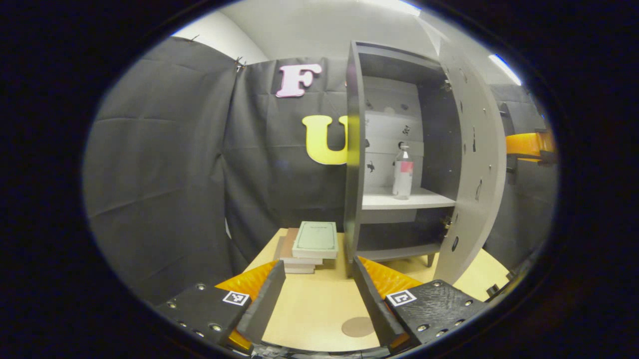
How far does the bottle at (x=402, y=171) lie from the point of view of this shot? Report lengths in cm. Tell me briefly. Maybe 46.3 centimeters.
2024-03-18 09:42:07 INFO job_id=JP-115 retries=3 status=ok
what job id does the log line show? the job id in the log line is JP-115.
How much depth separates the point at (x=410, y=203) from the point at (x=198, y=147)? Report lengths in cm. Tell me briefly. 19.6 centimeters more distance.
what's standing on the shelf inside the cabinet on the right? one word bottle
The bottle at (x=402, y=171) and the point at (x=410, y=203): distance? Report lengths in cm. Tell me briefly. Straight line: 11.9 centimeters.
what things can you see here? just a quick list cabinet, bottle, books, two big letters, table, gripper
what depth is the point at (x=281, y=210) at
Report lengths in cm. Tell me briefly. 91.1 centimeters, roughly.
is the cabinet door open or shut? it's wide open
